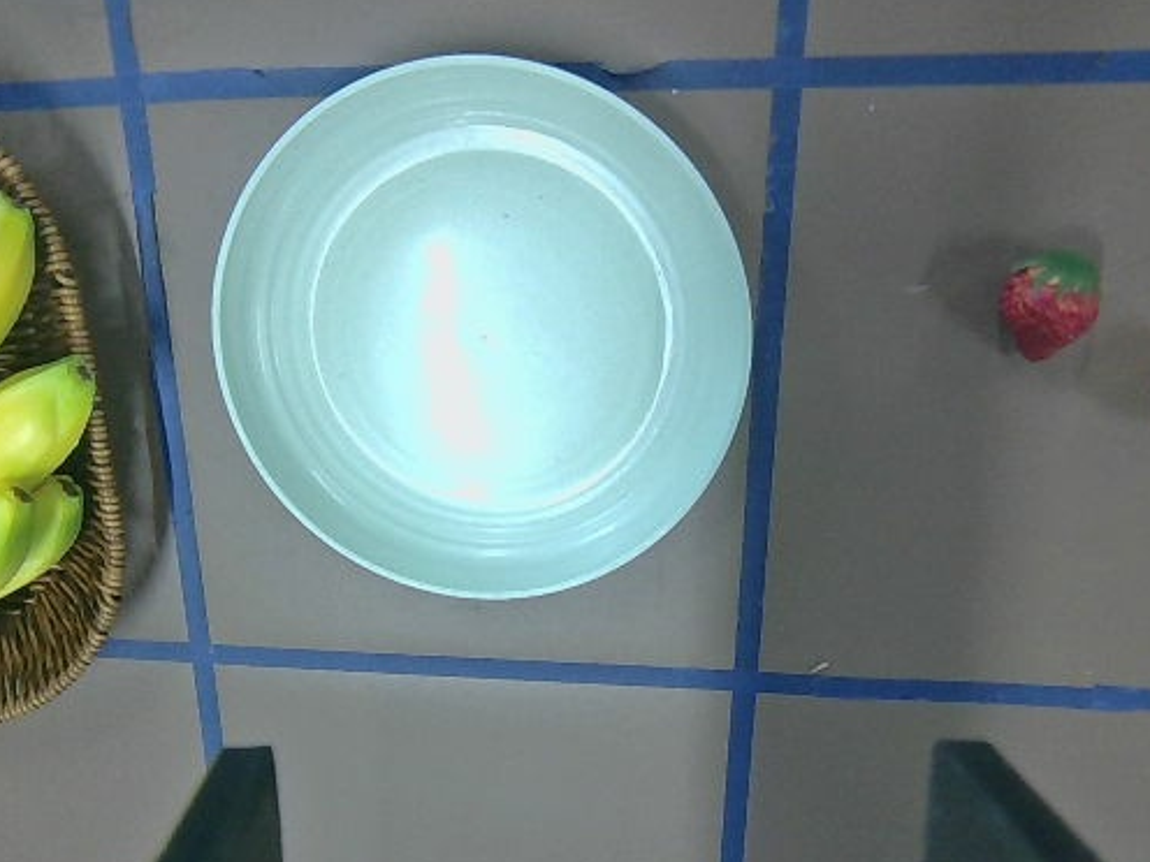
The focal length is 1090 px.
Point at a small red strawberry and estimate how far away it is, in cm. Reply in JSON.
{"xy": [1049, 297], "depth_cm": 35.9}
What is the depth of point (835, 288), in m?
0.392
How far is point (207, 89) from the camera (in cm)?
39.7
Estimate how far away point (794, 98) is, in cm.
37.2
